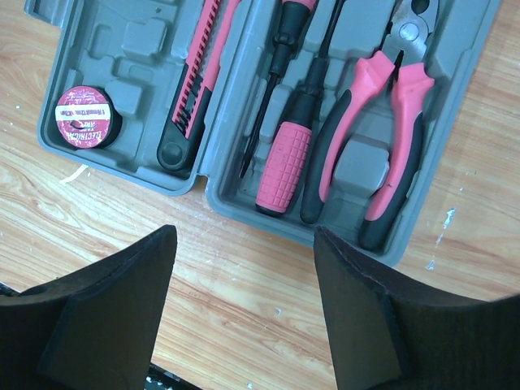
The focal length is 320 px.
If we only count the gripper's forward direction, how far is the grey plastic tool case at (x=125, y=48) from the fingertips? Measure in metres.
about 0.126 m
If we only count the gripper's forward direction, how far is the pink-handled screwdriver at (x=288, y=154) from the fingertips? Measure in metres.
about 0.055 m
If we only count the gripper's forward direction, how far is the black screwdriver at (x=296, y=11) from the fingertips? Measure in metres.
about 0.120 m
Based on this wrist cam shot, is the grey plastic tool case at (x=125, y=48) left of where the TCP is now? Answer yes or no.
yes
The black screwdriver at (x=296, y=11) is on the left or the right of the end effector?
right
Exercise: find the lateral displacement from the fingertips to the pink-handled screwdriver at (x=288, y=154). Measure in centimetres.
right by 2.4 cm
